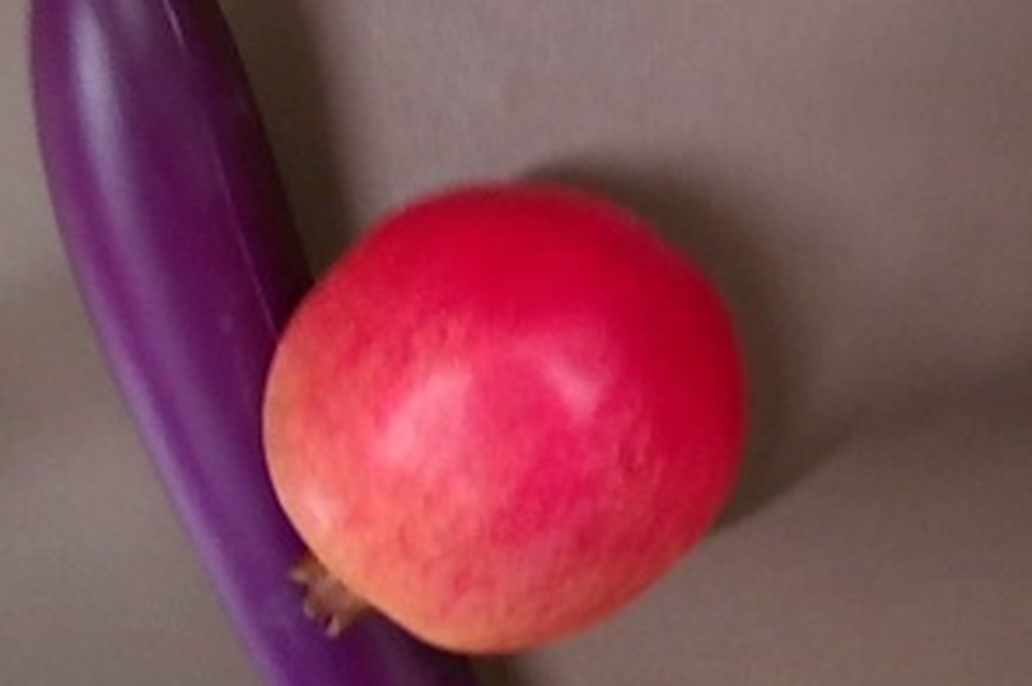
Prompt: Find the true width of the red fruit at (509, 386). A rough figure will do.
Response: My estimate is 0.08 metres.

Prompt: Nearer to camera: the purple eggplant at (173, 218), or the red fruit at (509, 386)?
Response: I'd say the red fruit.

